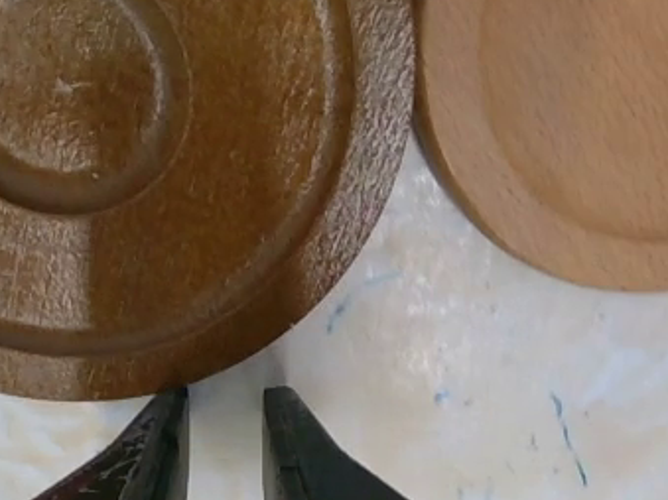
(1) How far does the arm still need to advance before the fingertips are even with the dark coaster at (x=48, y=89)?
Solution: 26 mm
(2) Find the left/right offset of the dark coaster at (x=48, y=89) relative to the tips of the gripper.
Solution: left: 28 mm
